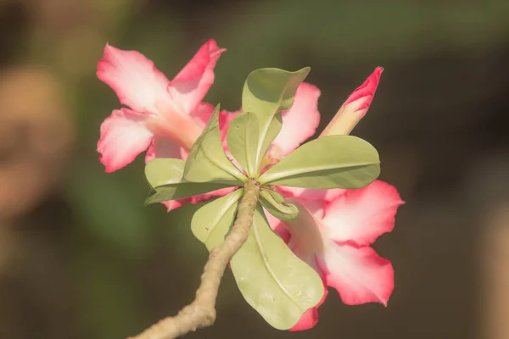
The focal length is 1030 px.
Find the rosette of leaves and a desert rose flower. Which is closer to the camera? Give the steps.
Rosette of leaves: pixel (298, 169), depth ≈ 48.8 cm
Desert rose flower: pixel (154, 106), depth ≈ 56.4 cm
Depths: 48.8 < 56.4
Closer: rosette of leaves
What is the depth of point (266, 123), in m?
0.503
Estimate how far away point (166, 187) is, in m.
0.487
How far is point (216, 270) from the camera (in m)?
0.405
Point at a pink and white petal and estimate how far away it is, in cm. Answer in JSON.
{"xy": [362, 213], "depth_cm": 55.4}
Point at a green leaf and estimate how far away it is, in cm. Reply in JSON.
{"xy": [275, 276], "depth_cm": 48.1}
